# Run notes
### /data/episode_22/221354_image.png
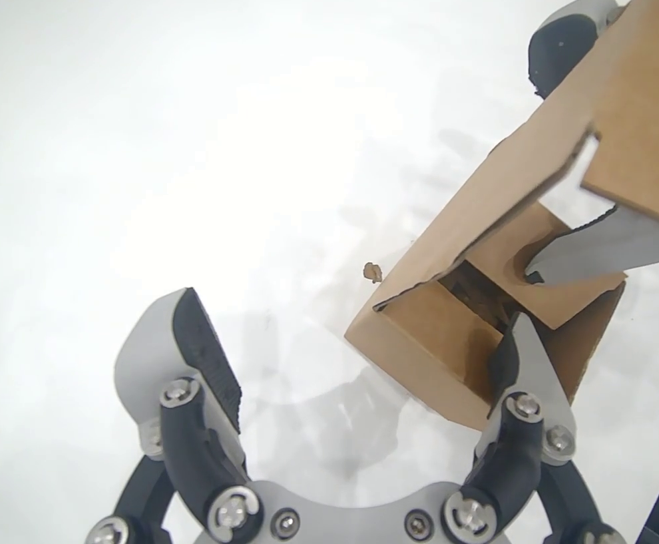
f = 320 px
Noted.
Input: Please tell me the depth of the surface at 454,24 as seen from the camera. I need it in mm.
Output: 268 mm
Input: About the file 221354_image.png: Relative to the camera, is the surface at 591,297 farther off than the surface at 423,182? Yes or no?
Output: no
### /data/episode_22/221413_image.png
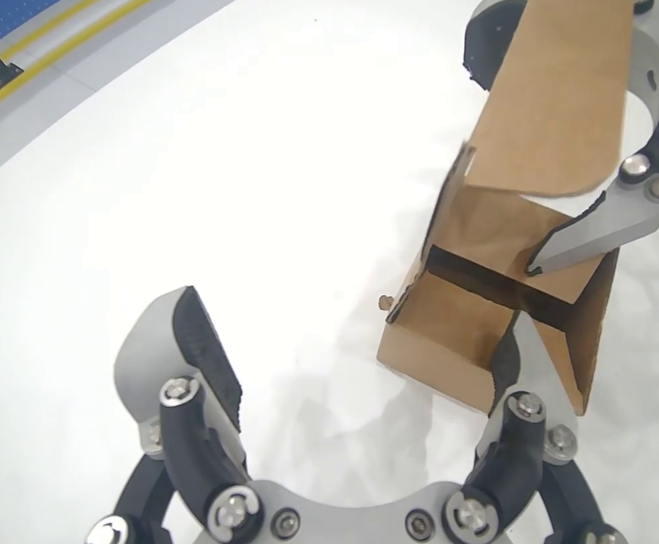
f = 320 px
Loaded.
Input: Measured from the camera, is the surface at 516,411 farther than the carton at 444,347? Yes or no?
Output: no
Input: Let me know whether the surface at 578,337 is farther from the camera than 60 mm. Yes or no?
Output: yes
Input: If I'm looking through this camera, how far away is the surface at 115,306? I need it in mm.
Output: 218 mm
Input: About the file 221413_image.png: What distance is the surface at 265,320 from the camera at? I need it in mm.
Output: 207 mm
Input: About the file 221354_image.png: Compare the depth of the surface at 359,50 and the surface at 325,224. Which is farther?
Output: the surface at 359,50
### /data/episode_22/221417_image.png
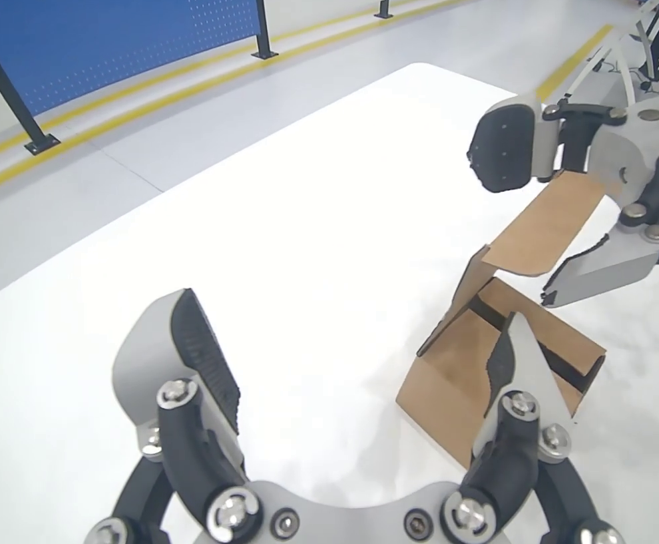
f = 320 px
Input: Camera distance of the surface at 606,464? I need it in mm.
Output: 191 mm
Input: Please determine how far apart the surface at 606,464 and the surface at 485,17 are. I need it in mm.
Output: 3965 mm
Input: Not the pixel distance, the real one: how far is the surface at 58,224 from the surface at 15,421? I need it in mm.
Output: 1364 mm
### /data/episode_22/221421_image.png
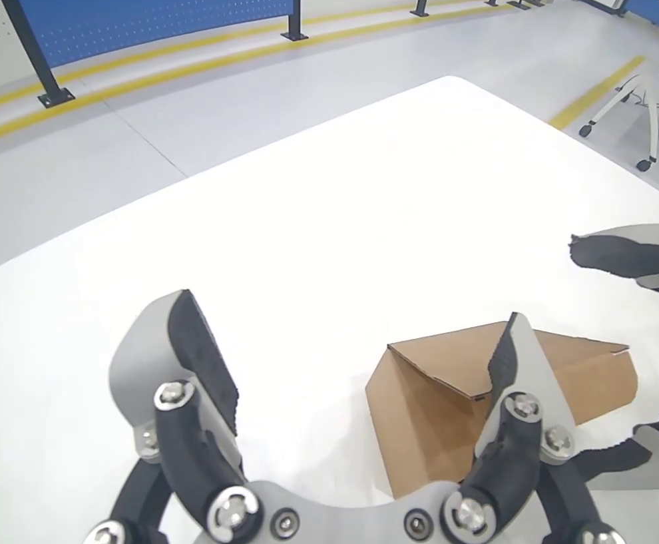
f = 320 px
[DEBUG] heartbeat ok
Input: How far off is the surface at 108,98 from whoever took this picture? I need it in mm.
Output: 1616 mm
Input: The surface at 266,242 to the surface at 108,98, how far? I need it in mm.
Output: 1829 mm
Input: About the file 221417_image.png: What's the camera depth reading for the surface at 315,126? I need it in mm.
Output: 473 mm
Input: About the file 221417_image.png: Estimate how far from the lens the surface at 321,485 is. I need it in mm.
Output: 191 mm
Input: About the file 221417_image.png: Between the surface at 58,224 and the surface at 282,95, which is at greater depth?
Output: the surface at 282,95
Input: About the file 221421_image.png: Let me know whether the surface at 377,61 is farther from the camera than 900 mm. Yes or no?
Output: yes
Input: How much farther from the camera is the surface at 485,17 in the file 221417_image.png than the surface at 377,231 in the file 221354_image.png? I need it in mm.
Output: 2763 mm
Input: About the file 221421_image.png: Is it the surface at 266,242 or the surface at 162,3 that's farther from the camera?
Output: the surface at 162,3
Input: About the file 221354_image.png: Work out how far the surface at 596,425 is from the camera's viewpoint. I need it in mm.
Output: 179 mm
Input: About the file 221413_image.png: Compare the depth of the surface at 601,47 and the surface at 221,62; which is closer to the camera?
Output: the surface at 601,47
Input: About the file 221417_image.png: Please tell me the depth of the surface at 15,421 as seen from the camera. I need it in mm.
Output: 218 mm
